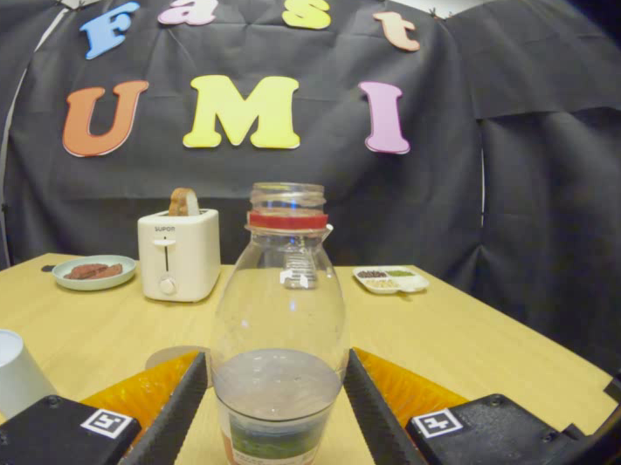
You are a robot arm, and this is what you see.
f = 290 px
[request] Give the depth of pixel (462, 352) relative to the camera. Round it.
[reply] 32 centimetres
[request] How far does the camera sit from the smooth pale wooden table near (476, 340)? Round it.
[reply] 34 centimetres
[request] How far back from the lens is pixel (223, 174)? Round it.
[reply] 77 centimetres
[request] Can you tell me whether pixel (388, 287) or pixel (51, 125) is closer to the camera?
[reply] Pixel (388, 287)
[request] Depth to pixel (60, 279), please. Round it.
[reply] 38 centimetres
